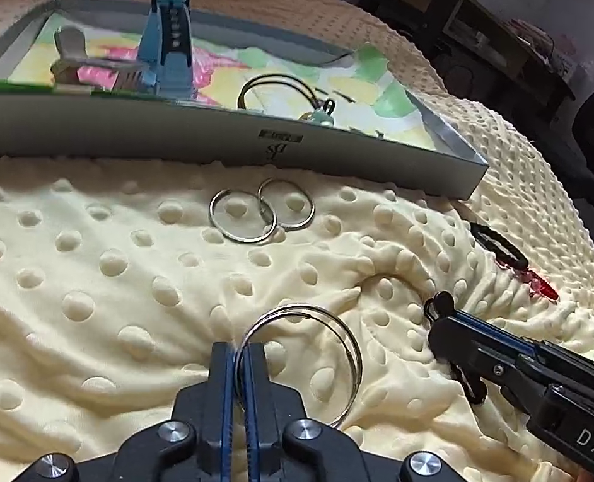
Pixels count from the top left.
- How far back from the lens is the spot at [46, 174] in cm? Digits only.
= 14.4
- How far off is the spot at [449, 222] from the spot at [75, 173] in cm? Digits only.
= 21.1
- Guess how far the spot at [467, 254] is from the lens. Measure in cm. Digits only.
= 21.5
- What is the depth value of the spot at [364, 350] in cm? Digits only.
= 14.4
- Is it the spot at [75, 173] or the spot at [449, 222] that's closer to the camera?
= spot at [75, 173]
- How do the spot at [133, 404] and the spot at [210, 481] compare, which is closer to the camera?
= spot at [210, 481]
